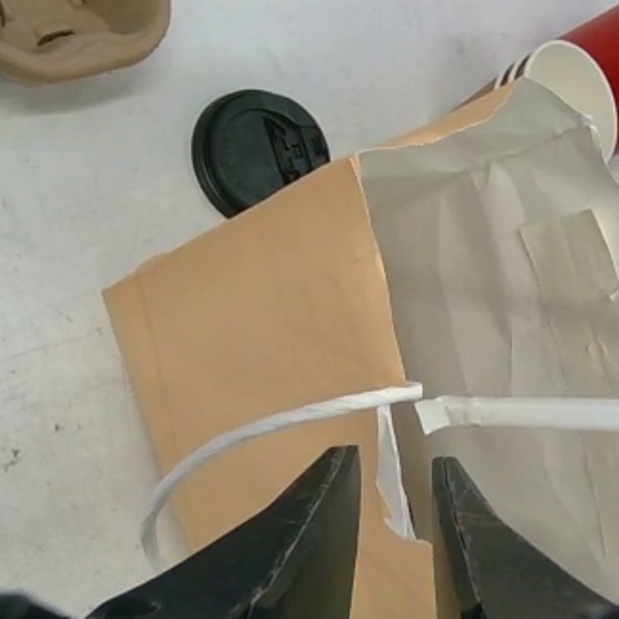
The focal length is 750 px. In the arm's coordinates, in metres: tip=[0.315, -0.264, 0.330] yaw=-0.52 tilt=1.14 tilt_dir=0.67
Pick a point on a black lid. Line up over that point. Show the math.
Black lid: pixel (258, 142)
Going straight down, the gripper lands at: (52, 466)
Offset right in the image ≈ 0.101 m
Offset up in the image ≈ 0.200 m
Image right, in the arm's axes = (cos(yaw), sin(yaw)) = (cos(-0.52), sin(-0.52)) = (0.868, -0.497)
Image up, in the arm's axes = (-sin(yaw), cos(yaw)) = (0.497, 0.868)
Move = offset right × image right + offset up × image up = 0.101 × (0.868, -0.497) + 0.200 × (0.497, 0.868) = (0.187, 0.123) m
Target = tip + move = (0.315, -0.264) + (0.187, 0.123) = (0.502, -0.141) m
Length of the move = √(0.187² + 0.123²) = 0.224 m
Already lined up (within 0.02 m)? 0.224 ≥ 0.02, so no
